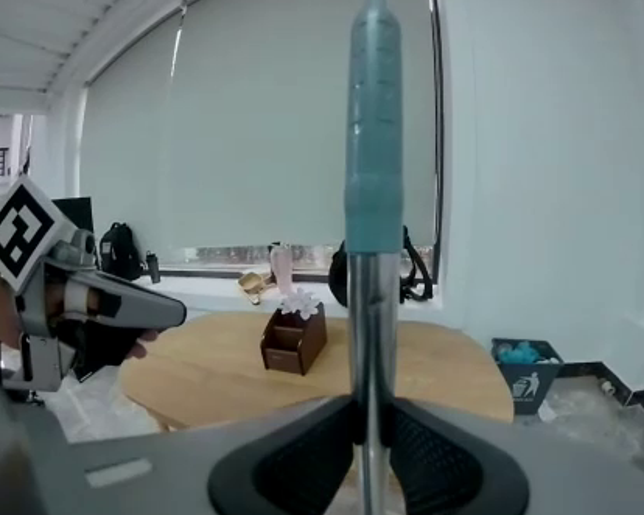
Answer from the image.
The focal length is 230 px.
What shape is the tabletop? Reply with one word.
Oval
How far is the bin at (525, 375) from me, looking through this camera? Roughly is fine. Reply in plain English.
About 59 cm from the camera.
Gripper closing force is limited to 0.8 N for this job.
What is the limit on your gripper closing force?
My gripper closing force is limited to 0.8 N.
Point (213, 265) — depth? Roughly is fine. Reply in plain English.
Roughly 180 cm.
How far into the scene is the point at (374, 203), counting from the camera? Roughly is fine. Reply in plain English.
Depth: 9 cm.
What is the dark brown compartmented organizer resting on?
The organizer is on the wooden table.
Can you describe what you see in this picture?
A gripper holds an upright metal rod with a teal top in front of a wooden table with a brown organizer on it, in a white room with a large covered window, and another gripper is visible on the left.
